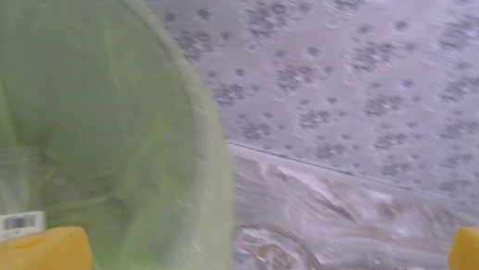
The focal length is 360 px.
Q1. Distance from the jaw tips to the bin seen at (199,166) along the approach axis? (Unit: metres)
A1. 0.079

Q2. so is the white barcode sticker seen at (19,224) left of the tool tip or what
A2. Yes

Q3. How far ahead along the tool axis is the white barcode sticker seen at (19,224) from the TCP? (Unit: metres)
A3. 0.183

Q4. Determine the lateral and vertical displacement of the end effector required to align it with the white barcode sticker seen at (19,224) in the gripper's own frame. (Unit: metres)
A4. left 0.229 and down 0.165

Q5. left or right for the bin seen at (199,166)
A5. left

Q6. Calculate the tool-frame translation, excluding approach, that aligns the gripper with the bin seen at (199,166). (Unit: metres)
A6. left 0.033 and down 0.029

